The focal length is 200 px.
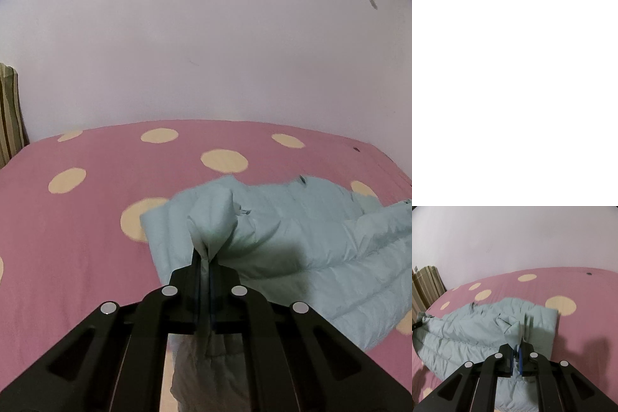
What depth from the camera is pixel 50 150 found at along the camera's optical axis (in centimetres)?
49.6

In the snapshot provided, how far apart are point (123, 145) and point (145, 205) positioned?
267 mm

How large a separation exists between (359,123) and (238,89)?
25.74 inches

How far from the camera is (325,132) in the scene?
28.19 inches

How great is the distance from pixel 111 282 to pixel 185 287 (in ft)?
0.62

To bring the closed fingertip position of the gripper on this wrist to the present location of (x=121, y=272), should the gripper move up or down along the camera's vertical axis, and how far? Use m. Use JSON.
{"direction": "down", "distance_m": 0.055}

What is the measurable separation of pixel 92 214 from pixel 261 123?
2.066 feet

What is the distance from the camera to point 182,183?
37.9 centimetres

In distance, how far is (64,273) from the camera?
215 mm

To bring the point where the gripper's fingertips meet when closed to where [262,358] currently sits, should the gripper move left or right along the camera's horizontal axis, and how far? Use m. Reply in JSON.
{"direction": "right", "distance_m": 0.018}

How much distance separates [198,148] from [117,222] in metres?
0.29

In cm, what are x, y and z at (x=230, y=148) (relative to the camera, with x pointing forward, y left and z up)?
(49.6, -6.6, 15.3)

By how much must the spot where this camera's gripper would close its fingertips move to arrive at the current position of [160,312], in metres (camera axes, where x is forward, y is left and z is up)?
(-0.065, 0.017, -0.007)

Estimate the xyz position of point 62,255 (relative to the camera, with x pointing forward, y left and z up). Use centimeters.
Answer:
(23.8, 22.3, -7.7)

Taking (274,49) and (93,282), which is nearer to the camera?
(93,282)

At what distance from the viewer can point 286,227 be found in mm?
191

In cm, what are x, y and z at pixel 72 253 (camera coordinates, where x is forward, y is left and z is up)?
(24.4, 20.6, -7.4)

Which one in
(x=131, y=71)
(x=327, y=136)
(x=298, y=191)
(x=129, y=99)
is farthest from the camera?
(x=327, y=136)

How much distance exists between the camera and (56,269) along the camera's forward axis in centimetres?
21.7

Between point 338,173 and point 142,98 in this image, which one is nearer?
point 338,173

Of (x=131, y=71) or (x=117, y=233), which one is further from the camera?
(x=131, y=71)

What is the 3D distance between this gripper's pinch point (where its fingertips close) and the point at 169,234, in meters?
0.12

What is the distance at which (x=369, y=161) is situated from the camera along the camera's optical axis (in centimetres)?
56.4

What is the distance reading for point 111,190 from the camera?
0.35 metres

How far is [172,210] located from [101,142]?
42.2 centimetres

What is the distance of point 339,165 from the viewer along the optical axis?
0.49 metres

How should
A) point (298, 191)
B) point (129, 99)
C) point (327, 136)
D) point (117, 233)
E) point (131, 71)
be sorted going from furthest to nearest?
point (327, 136)
point (129, 99)
point (131, 71)
point (298, 191)
point (117, 233)
